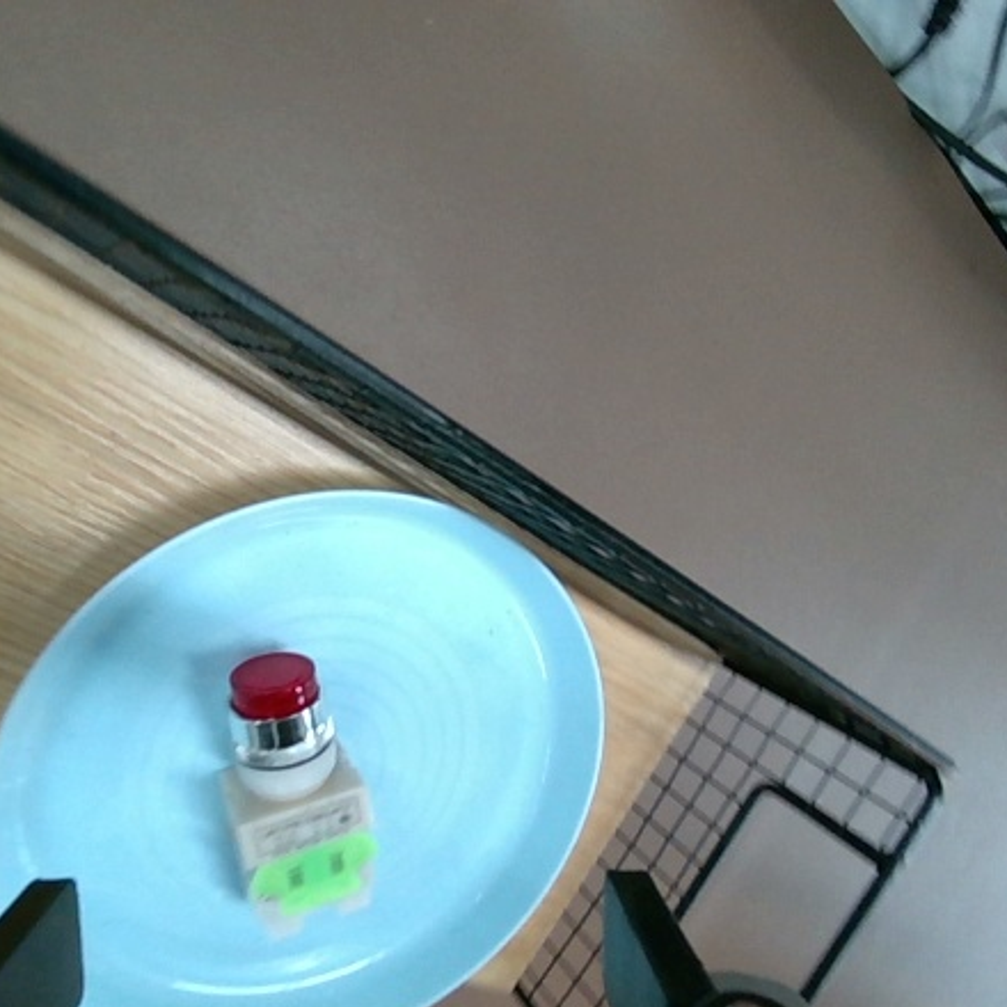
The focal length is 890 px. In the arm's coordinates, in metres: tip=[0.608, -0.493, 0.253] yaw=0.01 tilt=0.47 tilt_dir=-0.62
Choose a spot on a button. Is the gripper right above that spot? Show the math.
Button: at (289, 790)
Spot straight below the gripper: (252, 709)
Offset right in the image ≈ 0.008 m
Offset up in the image ≈ -0.026 m
Image right, in the arm's axes = (cos(yaw), sin(yaw)) = (cos(0.01), sin(0.01)) = (1.000, 0.010)
Image up, in the arm's axes = (-sin(yaw), cos(yaw)) = (-0.010, 1.000)
Move = offset right × image right + offset up × image up = 0.008 × (1.000, 0.010) + (-0.026) × (-0.010, 1.000) = (0.008, -0.026) m
New position = tip + move = (0.608, -0.493) + (0.008, -0.026) = (0.616, -0.519) m
Distance to move = √(0.008² + (-0.026)²) = 0.027 m
Lined up (within 0.02 m)? 0.027 ≥ 0.02, so no
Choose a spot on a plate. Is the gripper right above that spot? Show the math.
Plate: at (442, 664)
Spot straight below the gripper: (252, 709)
Offset right in the image ≈ 0.065 m
Offset up in the image ≈ -0.013 m (measured in the arm's xy plane; from this camera angle, the point appears above the landing spot)
Image right, in the arm's axes = (cos(yaw), sin(yaw)) = (cos(0.01), sin(0.01)) = (1.000, 0.010)
Image up, in the arm's axes = (-sin(yaw), cos(yaw)) = (-0.010, 1.000)
Move = offset right × image right + offset up × image up = 0.065 × (1.000, 0.010) + (-0.013) × (-0.010, 1.000) = (0.065, -0.012) m
New position = tip + move = (0.608, -0.493) + (0.065, -0.012) = (0.673, -0.505) m
Distance to move = √(0.065² + (-0.012)²) = 0.066 m
Lined up (within 0.02 m)? 0.066 ≥ 0.02, so no
